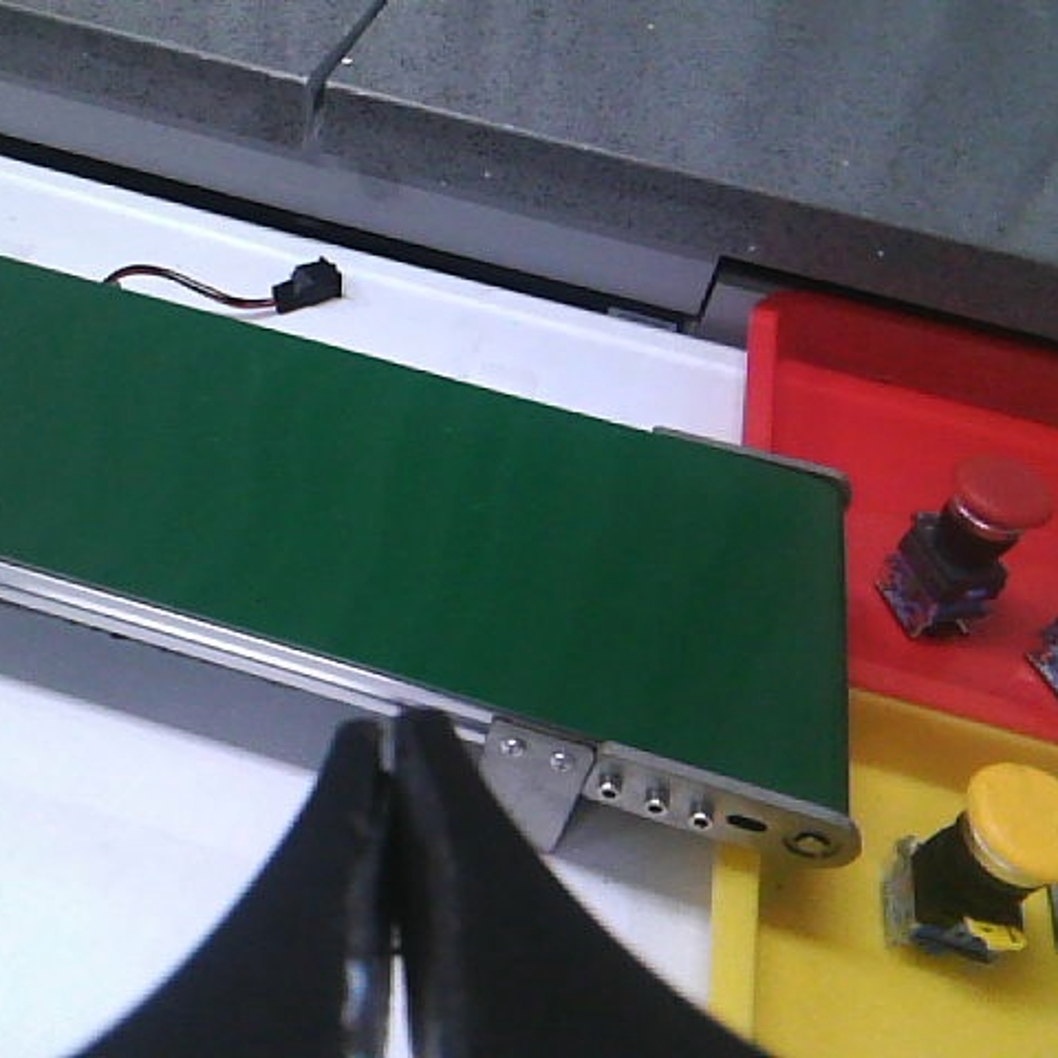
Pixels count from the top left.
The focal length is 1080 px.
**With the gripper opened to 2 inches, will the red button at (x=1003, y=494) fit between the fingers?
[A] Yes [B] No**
[A] Yes

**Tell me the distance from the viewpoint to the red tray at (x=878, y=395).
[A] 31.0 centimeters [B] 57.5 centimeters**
[B] 57.5 centimeters

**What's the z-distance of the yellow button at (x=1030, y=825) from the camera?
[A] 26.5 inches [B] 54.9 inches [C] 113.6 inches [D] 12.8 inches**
[D] 12.8 inches

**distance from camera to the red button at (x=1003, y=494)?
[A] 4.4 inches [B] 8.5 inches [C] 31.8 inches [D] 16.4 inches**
[D] 16.4 inches

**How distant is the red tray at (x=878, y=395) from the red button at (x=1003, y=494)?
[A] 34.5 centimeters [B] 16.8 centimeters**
[B] 16.8 centimeters

